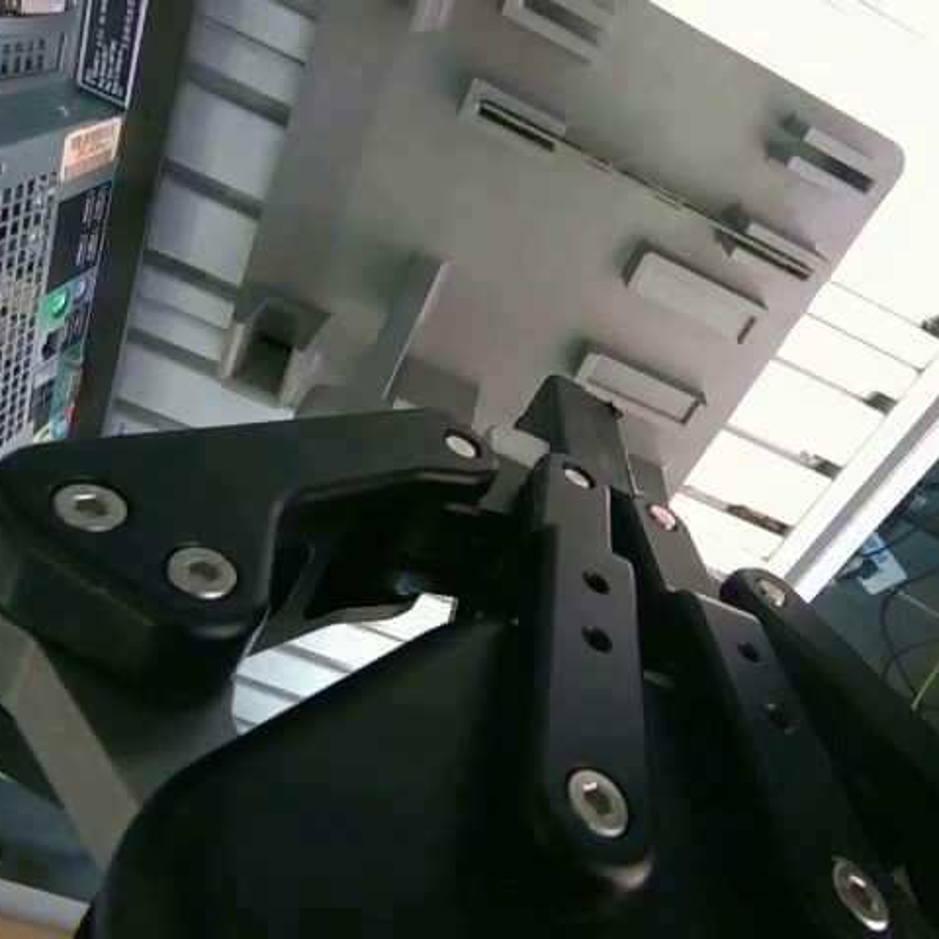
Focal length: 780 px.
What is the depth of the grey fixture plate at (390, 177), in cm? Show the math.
Actual size ≈ 21.7 cm
Edge pixels: (287, 134), (817, 289)
Size in pixels = √((817 − 287)² + (289 − 134)²) = 552 px
Depth = focal length × actual size / size in pixels = 780 × 21.7 / 552 = 30.7 cm
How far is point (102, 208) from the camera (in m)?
0.295
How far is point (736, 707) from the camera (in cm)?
8.5
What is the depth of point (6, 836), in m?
1.895
